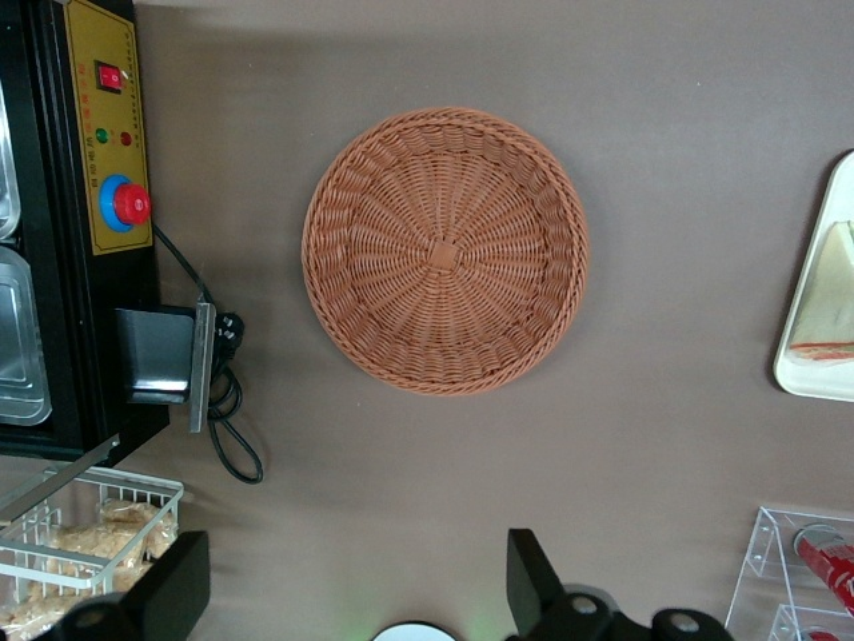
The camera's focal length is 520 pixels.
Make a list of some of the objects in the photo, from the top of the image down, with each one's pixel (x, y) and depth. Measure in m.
1. black toaster oven: [76, 237]; 0.485 m
2. brown wicker basket: [446, 251]; 0.564 m
3. clear plastic container: [24, 398]; 0.535 m
4. packaged bread: [114, 510]; 0.669 m
5. packaged bread: [107, 540]; 0.642 m
6. white wire basket: [27, 557]; 0.561 m
7. clear plastic container: [777, 597]; 0.651 m

